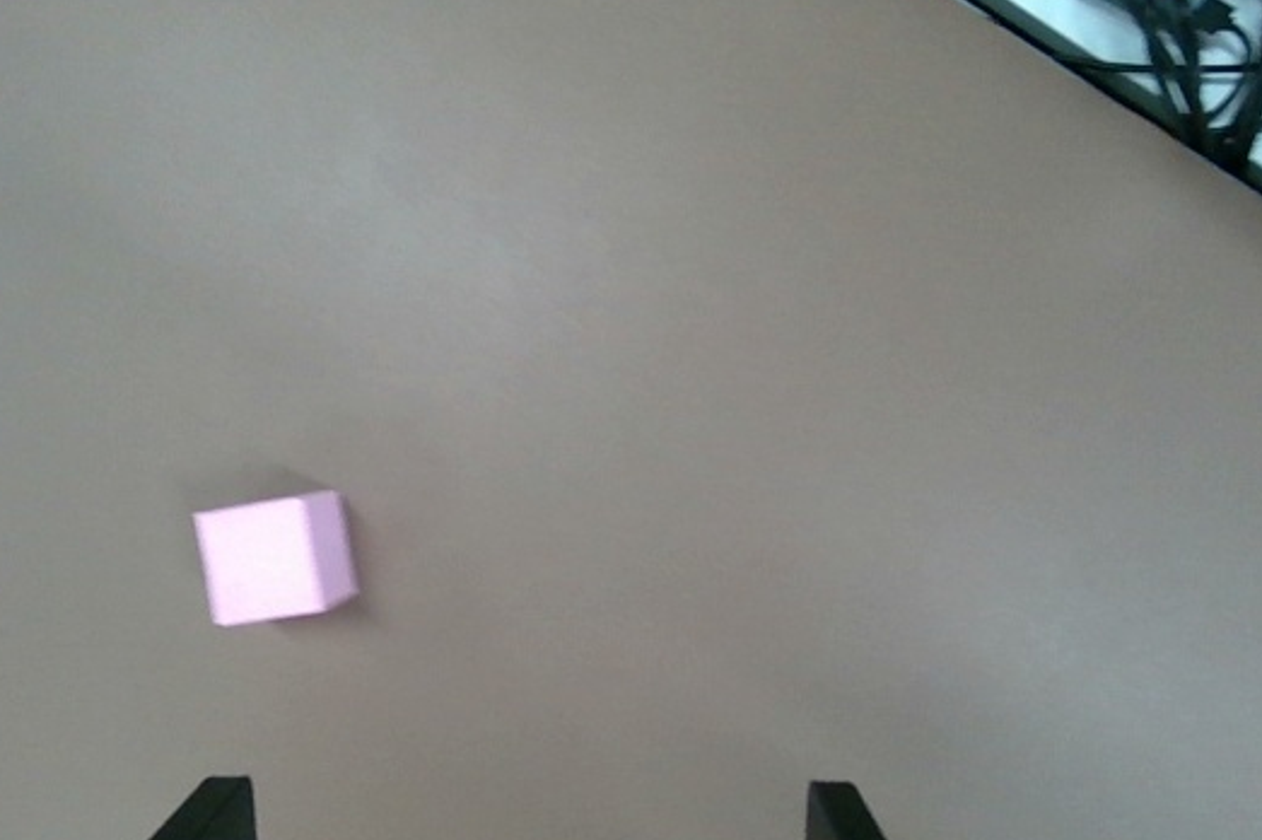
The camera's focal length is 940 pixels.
Seen from the camera, the purple block at (278, 553) lies at a depth of 50.0cm.
The span of the purple block at (278, 553) from edge to edge is 7.8cm.
